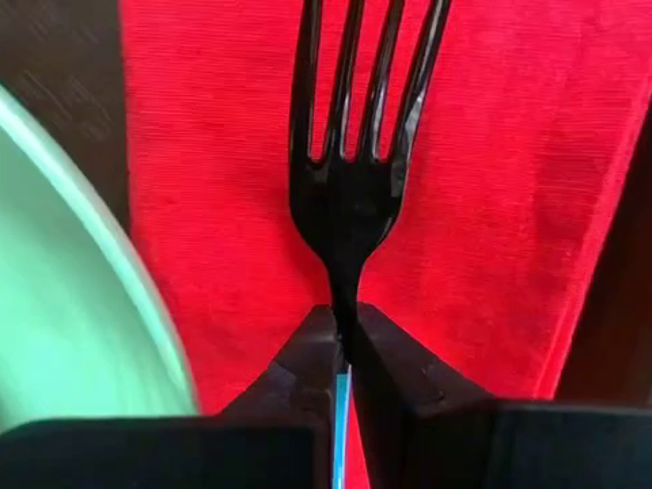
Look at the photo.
The spot at pixel x=435, y=393 and the spot at pixel x=110, y=288 differ in depth, and the closer of them is the spot at pixel x=435, y=393.
The 3D distance between the spot at pixel x=344, y=144 and the spot at pixel x=523, y=83 comes to 1.5 in.
The red napkin @ x=507, y=204 has a depth from the camera of 4.0 in.
